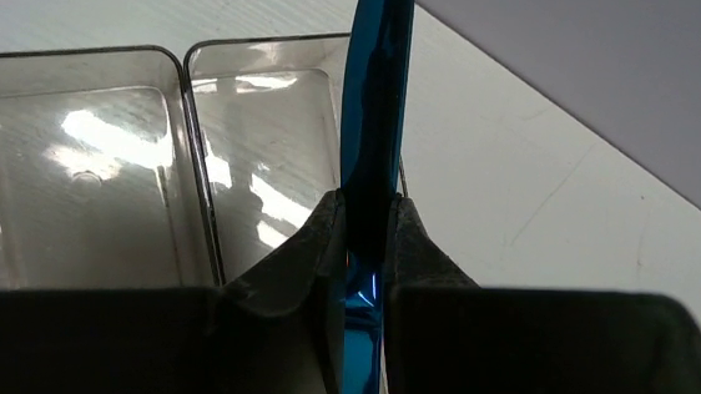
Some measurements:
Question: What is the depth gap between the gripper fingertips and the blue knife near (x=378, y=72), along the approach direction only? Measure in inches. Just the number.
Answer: 0.5

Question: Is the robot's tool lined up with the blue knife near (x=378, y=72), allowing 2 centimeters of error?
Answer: no

